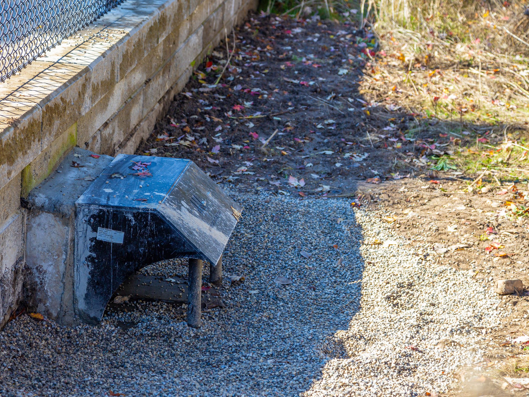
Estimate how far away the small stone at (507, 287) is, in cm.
816.4
